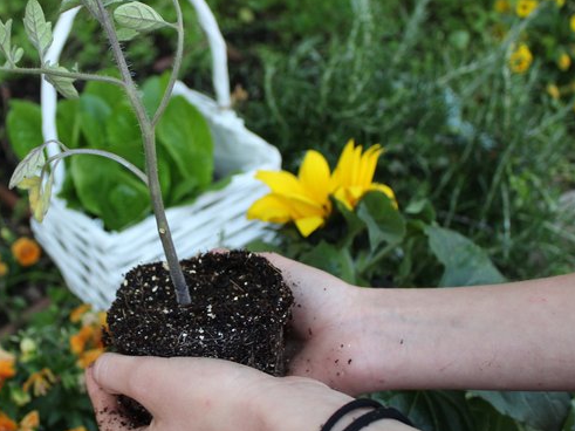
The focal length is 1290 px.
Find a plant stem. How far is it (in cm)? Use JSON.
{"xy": [146, 132], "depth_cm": 71.2}
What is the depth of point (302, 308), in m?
0.794
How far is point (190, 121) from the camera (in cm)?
98.4
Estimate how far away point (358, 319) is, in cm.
78.2
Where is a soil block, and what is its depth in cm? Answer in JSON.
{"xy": [212, 314], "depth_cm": 74.4}
